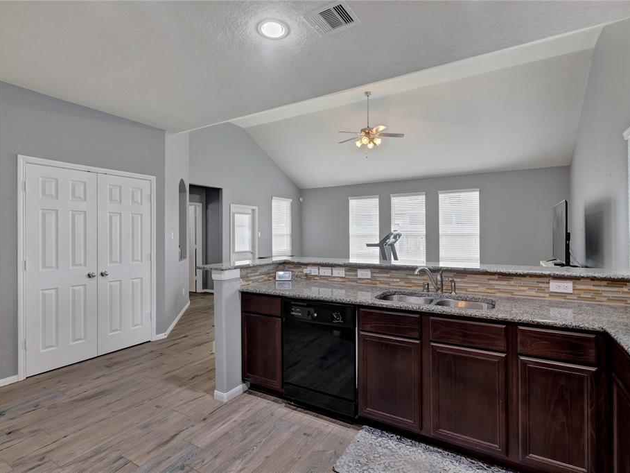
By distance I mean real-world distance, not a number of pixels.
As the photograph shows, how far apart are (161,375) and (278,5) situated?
3235 millimetres

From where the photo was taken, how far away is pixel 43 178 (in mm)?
3214

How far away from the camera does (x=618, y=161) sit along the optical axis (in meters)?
3.13

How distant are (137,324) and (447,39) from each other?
4340 mm

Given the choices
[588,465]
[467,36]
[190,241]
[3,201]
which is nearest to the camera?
[588,465]

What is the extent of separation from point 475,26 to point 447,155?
482 centimetres

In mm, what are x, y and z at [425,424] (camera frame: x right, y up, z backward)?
(689, -1164, -2018)

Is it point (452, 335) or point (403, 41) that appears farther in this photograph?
point (403, 41)

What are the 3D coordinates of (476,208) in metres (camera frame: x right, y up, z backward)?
(3.55, 0.62, -7.13)

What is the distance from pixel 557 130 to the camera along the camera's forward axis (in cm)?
546

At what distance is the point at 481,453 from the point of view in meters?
1.92

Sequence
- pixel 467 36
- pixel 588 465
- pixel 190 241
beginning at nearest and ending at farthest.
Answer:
pixel 588 465, pixel 467 36, pixel 190 241

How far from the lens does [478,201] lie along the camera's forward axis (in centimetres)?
711

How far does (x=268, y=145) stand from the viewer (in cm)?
774

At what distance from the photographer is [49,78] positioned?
9.33 feet

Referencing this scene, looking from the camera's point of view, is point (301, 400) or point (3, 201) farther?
point (3, 201)

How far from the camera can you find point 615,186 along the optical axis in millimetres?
3268

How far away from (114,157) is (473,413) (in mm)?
4227

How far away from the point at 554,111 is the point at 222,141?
5879 mm

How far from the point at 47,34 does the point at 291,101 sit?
1.91 metres

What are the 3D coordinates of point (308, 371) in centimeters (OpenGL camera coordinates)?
(-5, -102, -247)

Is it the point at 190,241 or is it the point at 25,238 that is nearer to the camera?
the point at 25,238

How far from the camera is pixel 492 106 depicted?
5255 mm
